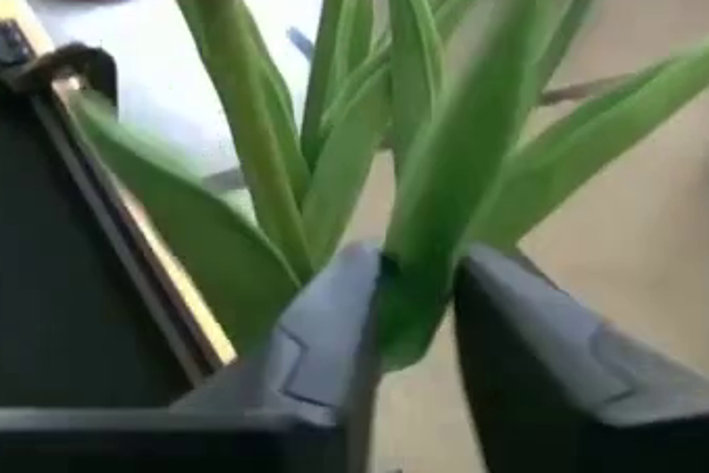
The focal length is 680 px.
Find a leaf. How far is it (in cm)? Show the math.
Position in the image: (612, 121)
Endpoints: (586, 101), (627, 151)
Apparent size = √((627 - 586)² + (151 - 101)²) = 65 px
Actual size ≈ 1.3 cm
Depth = focal length · actual size / apparent size = 680 · 1.3 / 65 = 13.6 cm
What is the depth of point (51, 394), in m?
0.332
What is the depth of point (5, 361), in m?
0.340
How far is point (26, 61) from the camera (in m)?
0.495
